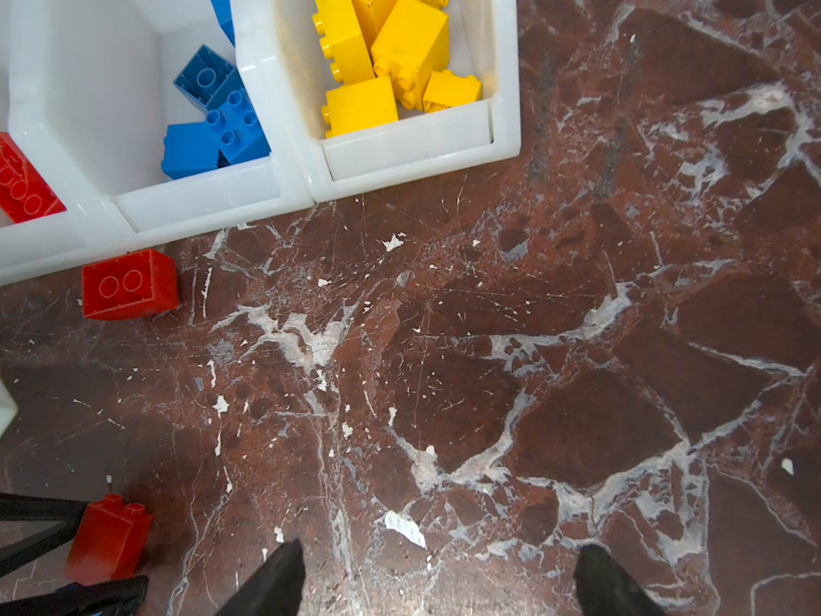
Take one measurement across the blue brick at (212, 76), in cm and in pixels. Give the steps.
Physical span ≈ 3.4 cm
Edge pixels: (192, 103), (225, 60)
Span in the image = √((225 - 192)² + (103 - 60)²) = 54 px
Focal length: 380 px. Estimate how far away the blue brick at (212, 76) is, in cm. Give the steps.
Distance = focal length · physical span / span in the image = 380 · 3.4 / 54 = 23.9 cm
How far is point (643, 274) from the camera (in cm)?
22.0
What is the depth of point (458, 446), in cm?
21.8
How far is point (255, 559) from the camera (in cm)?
22.1
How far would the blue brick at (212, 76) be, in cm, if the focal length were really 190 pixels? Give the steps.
Distance = focal length · physical span / span in the image = 190 · 3.4 / 54 = 12.0 cm
